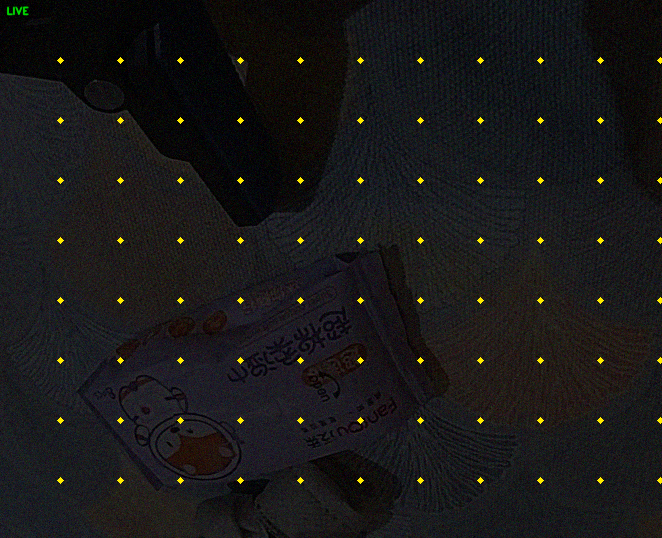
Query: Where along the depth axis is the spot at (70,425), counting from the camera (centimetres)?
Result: 18.0 cm.
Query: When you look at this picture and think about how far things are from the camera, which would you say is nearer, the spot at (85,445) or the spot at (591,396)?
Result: The spot at (591,396).
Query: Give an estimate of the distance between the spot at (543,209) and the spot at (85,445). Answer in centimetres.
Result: 15.9 cm.
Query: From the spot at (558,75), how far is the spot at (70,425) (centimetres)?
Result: 17.3 cm.
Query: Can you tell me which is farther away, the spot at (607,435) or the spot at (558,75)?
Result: The spot at (607,435).
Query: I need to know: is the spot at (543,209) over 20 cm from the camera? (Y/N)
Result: N.
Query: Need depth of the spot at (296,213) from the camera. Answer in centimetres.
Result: 13.0 cm.
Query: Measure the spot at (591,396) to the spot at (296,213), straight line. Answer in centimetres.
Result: 8.4 cm.
